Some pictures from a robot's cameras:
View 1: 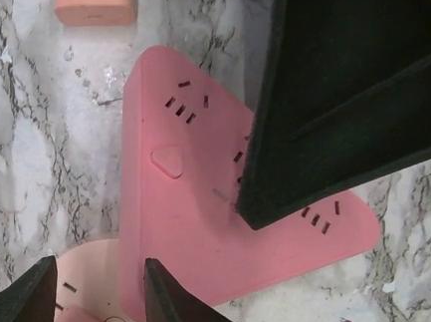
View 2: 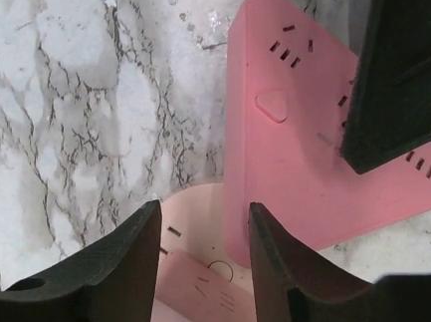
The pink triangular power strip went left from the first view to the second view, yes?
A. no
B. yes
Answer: A
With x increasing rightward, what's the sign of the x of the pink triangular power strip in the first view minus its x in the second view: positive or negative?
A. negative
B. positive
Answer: A
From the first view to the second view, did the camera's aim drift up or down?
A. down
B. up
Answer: A
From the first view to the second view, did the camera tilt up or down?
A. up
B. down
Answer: B
